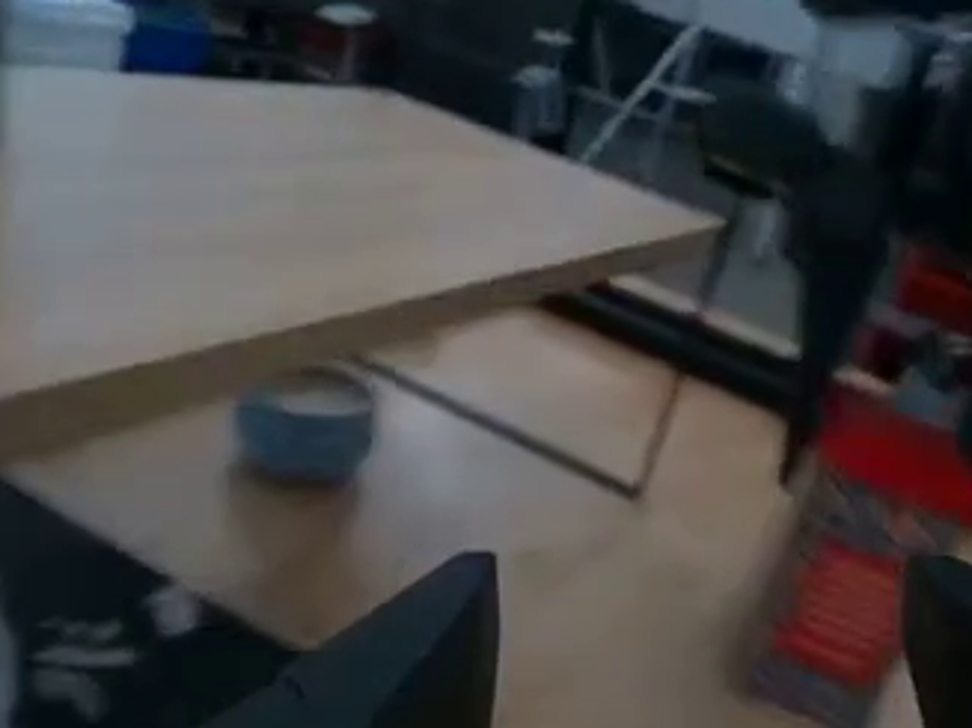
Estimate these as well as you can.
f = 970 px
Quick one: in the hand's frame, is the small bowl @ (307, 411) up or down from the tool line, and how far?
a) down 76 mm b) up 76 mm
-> a) down 76 mm
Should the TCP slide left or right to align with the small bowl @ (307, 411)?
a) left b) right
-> a) left
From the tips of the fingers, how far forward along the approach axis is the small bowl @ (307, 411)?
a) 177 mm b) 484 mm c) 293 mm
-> c) 293 mm
